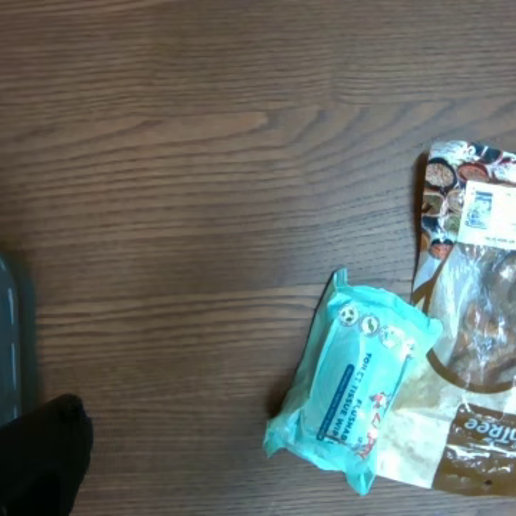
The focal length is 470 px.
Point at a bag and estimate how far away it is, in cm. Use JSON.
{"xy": [371, 337], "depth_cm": 29.4}
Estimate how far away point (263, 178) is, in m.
0.322
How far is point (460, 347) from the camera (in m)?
0.302
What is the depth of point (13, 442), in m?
0.071
